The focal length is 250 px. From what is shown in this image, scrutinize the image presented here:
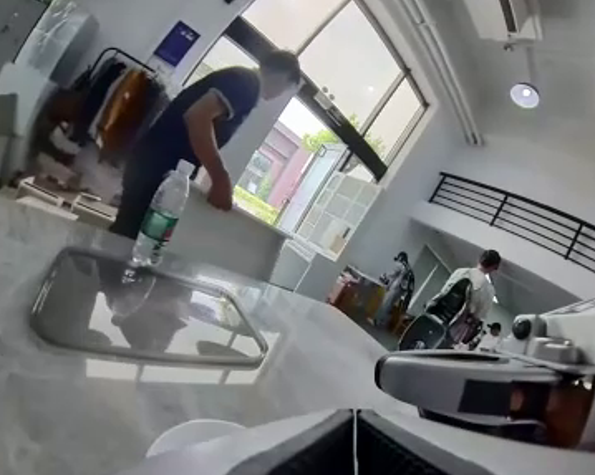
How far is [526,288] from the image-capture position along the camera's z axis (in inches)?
142.29

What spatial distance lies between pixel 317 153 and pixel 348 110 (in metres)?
0.892

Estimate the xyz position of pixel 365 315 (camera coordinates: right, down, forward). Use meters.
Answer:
(1.244, 1.445, 4.345)

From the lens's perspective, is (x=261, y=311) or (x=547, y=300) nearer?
(x=261, y=311)

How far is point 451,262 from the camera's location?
5.519 m

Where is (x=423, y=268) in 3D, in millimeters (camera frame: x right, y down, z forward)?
(3040, 708, 5497)

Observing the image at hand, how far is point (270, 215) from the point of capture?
4.270m

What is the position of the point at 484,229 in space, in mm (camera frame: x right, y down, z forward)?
(3394, -273, 3802)

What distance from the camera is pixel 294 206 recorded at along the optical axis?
437.8 centimetres

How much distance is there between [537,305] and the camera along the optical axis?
3.675m

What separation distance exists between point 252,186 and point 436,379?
400.7 centimetres

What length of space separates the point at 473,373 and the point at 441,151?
5852mm

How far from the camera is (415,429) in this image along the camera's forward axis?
0.222 feet

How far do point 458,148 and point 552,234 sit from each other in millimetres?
2889

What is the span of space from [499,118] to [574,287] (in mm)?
4104

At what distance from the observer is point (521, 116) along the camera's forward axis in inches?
158.07

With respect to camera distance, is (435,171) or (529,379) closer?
(529,379)

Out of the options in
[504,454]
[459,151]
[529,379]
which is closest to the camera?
[504,454]

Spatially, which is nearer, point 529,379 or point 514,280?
point 529,379

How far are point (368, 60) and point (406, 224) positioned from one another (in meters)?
3.183

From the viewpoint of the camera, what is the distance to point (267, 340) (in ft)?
1.617

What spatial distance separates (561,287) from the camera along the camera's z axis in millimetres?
2535

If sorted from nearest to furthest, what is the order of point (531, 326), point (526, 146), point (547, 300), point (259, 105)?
point (531, 326)
point (259, 105)
point (547, 300)
point (526, 146)
